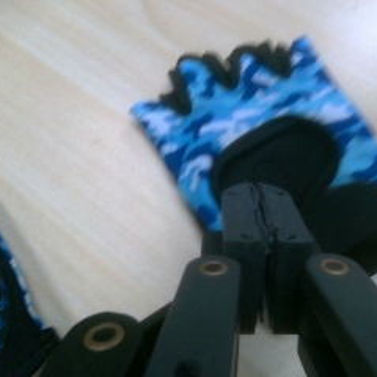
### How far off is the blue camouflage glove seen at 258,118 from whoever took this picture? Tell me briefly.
Around 14.4 cm.

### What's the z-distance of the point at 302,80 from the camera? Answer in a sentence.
Its depth is about 15.6 cm.

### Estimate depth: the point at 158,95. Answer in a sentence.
Its depth is about 16.7 cm.

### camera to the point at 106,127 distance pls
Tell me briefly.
16.2 cm.

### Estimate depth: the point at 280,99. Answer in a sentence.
It's 15.2 cm away.

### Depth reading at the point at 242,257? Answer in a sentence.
Its depth is about 7.6 cm.

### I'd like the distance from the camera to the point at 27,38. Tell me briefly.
Somewhere near 19.0 cm.

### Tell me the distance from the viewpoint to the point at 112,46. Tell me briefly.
Looks like 18.2 cm.

